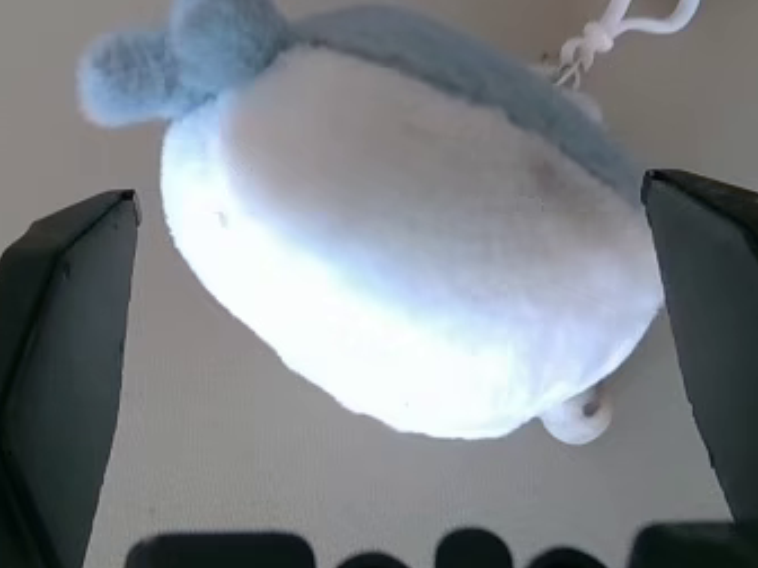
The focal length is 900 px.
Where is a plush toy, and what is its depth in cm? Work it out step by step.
Position in the image: (389, 197)
Edge pixels: (85, 61), (640, 338)
Size in pixels = √((640 − 85)² + (338 − 61)²) = 620 px
Physical size ≈ 9.5 cm
Depth = focal length × physical size ÷ size in pixels = 900 × 9.5 ÷ 620 = 13.8 cm
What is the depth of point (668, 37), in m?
0.224
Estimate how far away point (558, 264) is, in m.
0.128
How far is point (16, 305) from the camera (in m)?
0.092
